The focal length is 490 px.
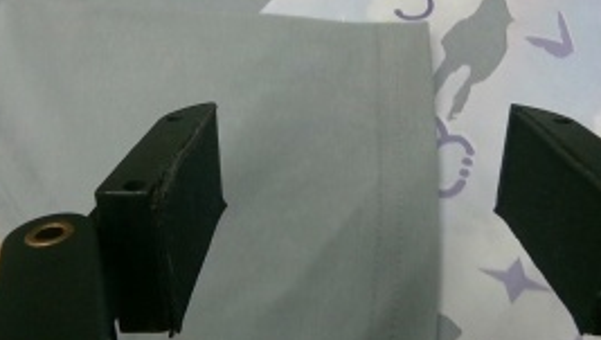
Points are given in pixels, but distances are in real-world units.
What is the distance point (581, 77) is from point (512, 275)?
70 mm

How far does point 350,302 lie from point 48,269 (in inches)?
3.46

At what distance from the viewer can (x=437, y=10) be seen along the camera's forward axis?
16.8 cm

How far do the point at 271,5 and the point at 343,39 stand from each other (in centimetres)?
3.1

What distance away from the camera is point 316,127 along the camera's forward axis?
155mm

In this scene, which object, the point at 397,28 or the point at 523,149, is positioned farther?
the point at 397,28

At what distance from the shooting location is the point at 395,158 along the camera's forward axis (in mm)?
149

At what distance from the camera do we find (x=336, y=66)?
0.534ft

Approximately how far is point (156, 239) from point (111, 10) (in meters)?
0.138

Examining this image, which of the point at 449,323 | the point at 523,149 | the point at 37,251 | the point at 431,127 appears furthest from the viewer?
the point at 431,127

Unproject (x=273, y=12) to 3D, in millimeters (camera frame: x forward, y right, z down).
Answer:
(174, -10, -57)

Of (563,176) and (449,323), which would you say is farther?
(449,323)

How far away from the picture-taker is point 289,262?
141 mm

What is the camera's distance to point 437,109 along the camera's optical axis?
0.504 ft

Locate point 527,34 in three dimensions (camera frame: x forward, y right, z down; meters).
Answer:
(0.161, 0.078, -0.046)

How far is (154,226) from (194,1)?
129mm

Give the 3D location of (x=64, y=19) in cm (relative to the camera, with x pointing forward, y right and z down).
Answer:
(18.3, -8.8, -5.7)

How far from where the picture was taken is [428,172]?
14.6cm

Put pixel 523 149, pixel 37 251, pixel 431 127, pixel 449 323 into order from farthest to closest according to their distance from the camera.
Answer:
1. pixel 431 127
2. pixel 449 323
3. pixel 523 149
4. pixel 37 251

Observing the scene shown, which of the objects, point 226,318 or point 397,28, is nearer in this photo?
point 226,318

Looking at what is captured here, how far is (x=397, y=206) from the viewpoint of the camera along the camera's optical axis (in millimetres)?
144

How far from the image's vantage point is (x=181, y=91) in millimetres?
165

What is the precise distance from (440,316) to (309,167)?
5.6 cm
